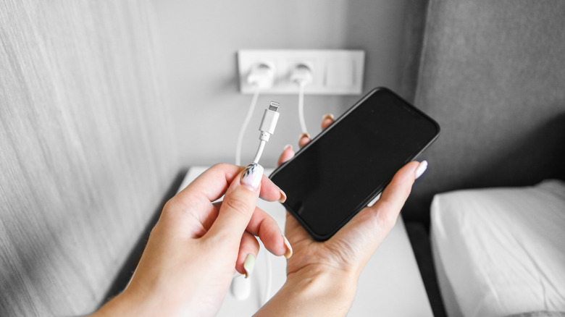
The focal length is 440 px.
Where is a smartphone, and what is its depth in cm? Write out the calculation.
Location: (352, 161)
Edge pixels: (291, 213), (416, 108)
Span in the image = √((416 - 291)² + (213 - 108)²) = 163 px
Real span ≈ 13.5 cm
Distance from the camera = focal length × real span / span in the image = 440 × 13.5 / 163 = 36.4 cm
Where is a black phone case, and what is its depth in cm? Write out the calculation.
Location: (377, 189)
Edge pixels: (300, 224), (409, 103)
Span in the image = √((409 - 300)² + (224 - 103)²) = 163 px
Real span ≈ 12.9 cm
Distance from the camera = focal length × real span / span in the image = 440 × 12.9 / 163 = 34.8 cm
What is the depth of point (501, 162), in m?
0.445
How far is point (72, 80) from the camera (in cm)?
32.9
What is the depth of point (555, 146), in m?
0.430
